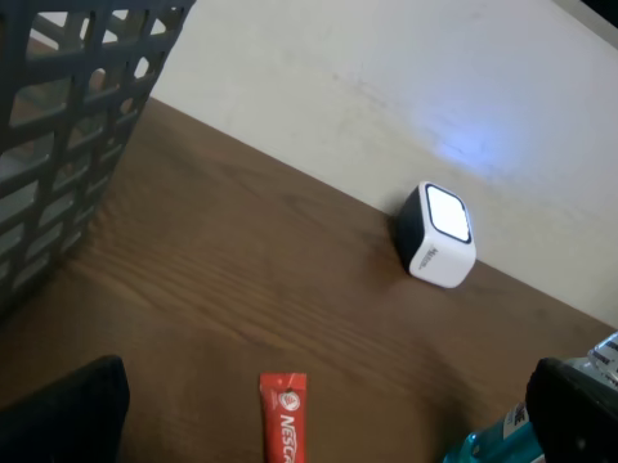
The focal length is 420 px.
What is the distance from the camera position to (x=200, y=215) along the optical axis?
417 mm

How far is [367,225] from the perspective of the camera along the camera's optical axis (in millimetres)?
587

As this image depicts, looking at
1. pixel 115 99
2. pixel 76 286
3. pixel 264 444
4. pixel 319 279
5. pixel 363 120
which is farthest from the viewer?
pixel 363 120

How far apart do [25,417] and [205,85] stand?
55.3 centimetres

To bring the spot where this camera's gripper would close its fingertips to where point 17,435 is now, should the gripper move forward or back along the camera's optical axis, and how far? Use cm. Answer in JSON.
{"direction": "back", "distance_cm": 2.8}

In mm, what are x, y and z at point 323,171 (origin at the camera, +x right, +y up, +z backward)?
(23, 89, -625)

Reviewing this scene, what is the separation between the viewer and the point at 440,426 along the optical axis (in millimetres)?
348

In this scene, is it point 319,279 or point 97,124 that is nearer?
point 97,124

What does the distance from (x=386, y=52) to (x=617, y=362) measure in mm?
441

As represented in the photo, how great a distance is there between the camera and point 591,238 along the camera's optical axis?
0.677 m

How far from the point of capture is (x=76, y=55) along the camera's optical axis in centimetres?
13.5

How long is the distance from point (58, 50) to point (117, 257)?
21.6 cm

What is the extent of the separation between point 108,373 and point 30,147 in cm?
10.3

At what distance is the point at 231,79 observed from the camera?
0.560 meters

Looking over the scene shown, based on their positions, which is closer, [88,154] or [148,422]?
[88,154]

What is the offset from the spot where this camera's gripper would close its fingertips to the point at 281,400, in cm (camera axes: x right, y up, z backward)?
(-2.1, -7.9, -18.4)

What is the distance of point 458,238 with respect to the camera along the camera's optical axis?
532 mm

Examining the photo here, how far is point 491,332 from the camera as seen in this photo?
0.520 metres

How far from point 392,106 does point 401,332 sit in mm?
315

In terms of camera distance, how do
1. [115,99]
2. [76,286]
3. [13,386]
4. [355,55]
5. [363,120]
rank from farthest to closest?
1. [363,120]
2. [355,55]
3. [76,286]
4. [13,386]
5. [115,99]

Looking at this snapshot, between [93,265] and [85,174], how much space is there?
129 millimetres

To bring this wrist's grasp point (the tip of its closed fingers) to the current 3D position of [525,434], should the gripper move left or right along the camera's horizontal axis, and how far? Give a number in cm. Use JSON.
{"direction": "right", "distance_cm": 13.3}

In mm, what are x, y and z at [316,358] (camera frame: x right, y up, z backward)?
(6, -103, -341)

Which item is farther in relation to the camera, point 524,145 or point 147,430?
point 524,145

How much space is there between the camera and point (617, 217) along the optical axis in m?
0.656

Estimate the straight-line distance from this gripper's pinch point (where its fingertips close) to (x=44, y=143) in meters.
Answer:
0.133

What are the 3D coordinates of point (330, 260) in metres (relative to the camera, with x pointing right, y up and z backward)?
(0.024, -0.032, -0.469)
